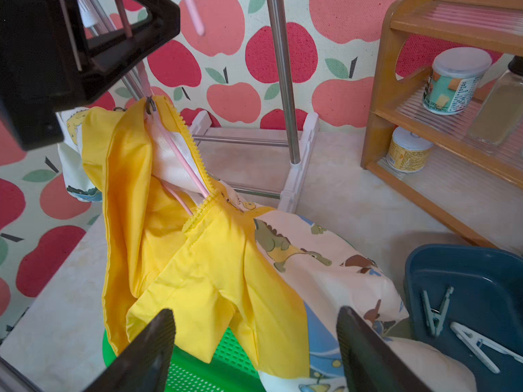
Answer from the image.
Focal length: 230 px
The white clothespin @ 469,336 is not as close as the yellow jacket @ 184,274 to which side edge of the photo, right or left?
=> left
A robot reported the yellow jacket @ 184,274 as the less distant object compared with the white clothespin @ 469,336. Was that report accurate?
=> yes
If the yellow jacket @ 184,274 is ranked as less distant from the camera than the teal clothespin @ 435,316, is that ranking wrong or correct?
=> correct
If x-coordinates increased from the right edge toward the left edge, would the white clothespin @ 469,336 have a higher x-coordinate than the yellow jacket @ 184,274?
=> no
